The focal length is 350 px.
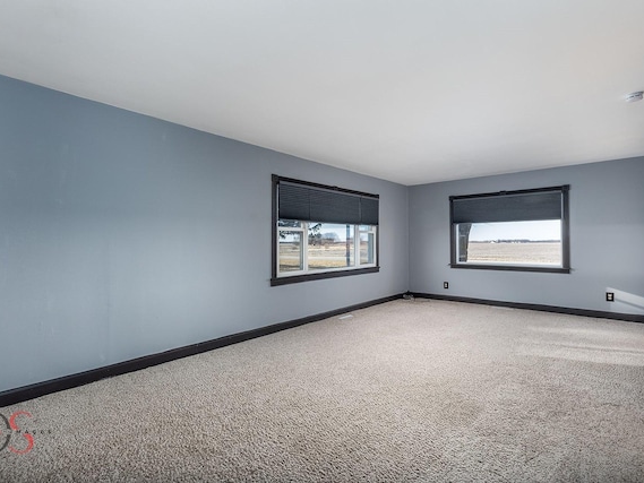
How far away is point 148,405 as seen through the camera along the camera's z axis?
2443 millimetres

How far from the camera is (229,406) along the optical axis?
2432 millimetres

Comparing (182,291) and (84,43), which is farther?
(182,291)

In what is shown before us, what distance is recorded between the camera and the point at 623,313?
5.02 m

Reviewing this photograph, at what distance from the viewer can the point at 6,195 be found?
2.46 m

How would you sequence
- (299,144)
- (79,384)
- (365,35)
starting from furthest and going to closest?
(299,144), (79,384), (365,35)

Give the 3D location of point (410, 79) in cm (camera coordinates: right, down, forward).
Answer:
(63, -116, 255)

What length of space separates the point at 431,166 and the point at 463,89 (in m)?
2.71

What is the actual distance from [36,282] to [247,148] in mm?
2420

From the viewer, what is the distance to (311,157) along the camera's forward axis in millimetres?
4838

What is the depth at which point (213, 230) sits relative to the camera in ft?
12.4

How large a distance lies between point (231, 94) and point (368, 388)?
2539 mm

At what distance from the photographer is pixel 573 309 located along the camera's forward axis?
5.37 m

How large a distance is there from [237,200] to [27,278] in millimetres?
2018

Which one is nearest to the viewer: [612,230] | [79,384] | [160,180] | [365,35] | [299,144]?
[365,35]

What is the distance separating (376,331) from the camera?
4.42 metres

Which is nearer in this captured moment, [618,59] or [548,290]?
[618,59]

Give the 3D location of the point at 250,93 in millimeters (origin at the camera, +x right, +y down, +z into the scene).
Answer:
(-562, -1165, 2769)

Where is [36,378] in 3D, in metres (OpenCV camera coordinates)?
(-2.11, 1.01, 2.58)

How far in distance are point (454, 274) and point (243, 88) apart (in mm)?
5169

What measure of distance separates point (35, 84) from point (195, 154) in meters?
1.34

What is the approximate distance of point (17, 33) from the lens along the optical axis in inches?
77.2

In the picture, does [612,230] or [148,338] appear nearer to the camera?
[148,338]
